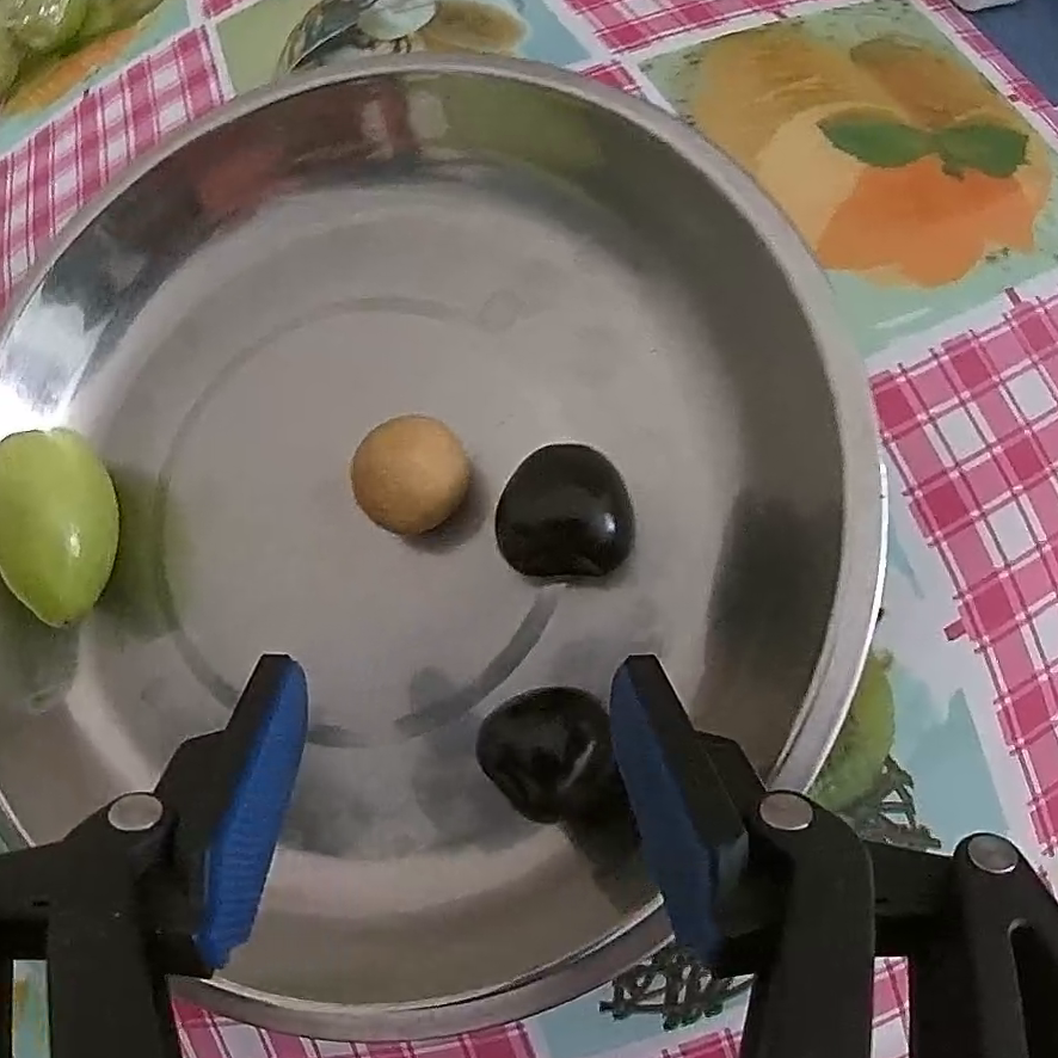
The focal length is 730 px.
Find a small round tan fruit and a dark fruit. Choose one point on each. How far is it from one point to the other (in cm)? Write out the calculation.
Small round tan fruit: at (406, 469), depth ≈ 15.1 cm
Dark fruit: at (565, 518), depth ≈ 13.9 cm
Difference across the image ≈ 3.3 cm
Depth difference = 15.1 − 13.9 = 1.2 cm
Straight-line distance = √(difference across the image² + depth difference²) = √(3.3² + 1.2²) = 3.5 cm
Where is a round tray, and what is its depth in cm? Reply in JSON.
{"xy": [518, 254], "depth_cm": 18.1}
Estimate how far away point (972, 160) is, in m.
0.158
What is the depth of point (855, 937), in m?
0.051
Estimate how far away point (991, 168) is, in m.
0.155
